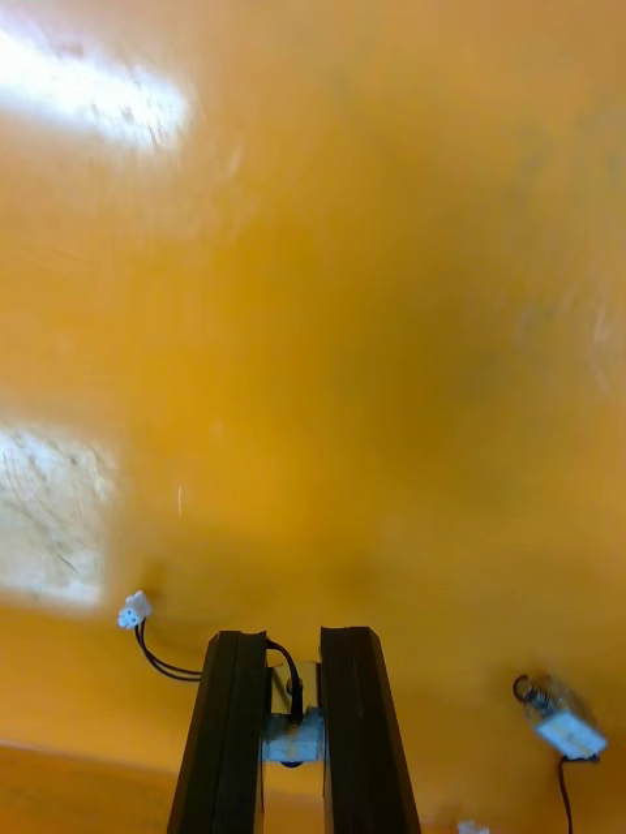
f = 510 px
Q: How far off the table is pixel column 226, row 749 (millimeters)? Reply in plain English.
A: It's 47 mm up.
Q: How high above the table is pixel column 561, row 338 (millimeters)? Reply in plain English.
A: Its height is 0 mm.
